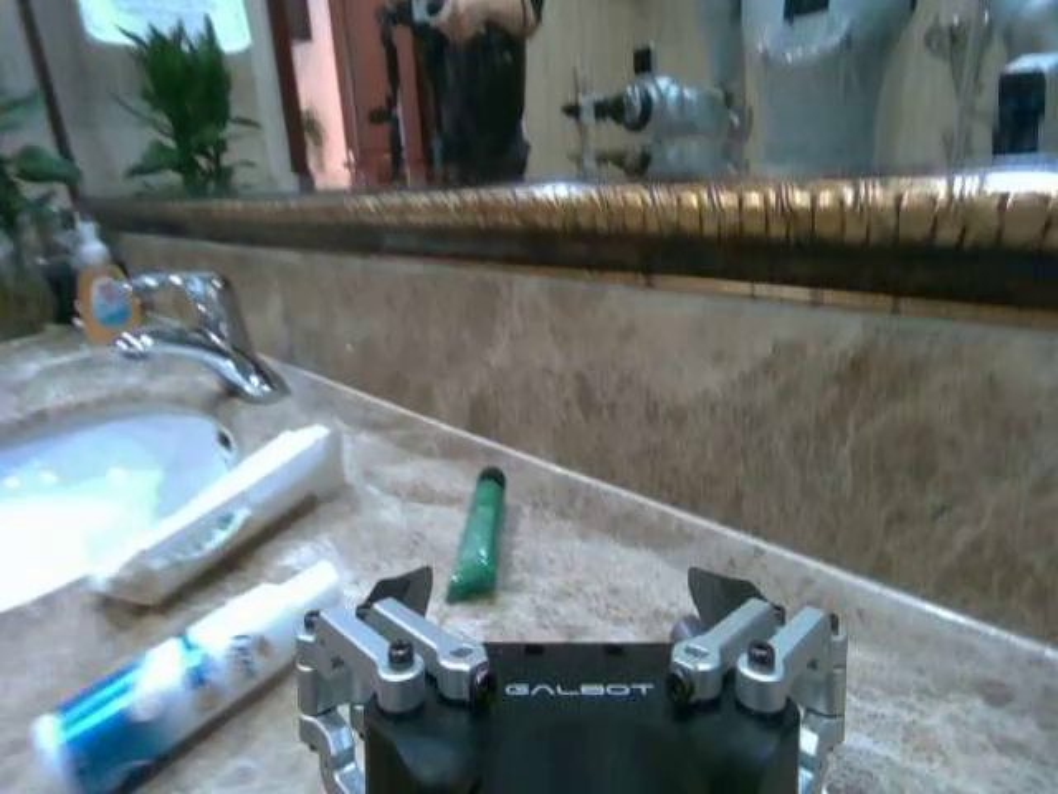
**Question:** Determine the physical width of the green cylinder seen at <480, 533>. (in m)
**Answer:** Close to 0.029 metres.

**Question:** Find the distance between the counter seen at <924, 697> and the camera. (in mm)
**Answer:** 269 millimetres or so.

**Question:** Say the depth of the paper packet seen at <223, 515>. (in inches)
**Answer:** The paper packet seen at <223, 515> sits about 15.1 inches away.

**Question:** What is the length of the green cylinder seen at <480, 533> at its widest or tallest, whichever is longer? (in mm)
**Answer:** Estimated 92 millimetres.

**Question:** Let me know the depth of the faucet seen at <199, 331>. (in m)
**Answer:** 0.669 metres.

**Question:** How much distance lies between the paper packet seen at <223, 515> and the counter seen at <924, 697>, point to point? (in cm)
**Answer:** It's about 43.7 centimetres.

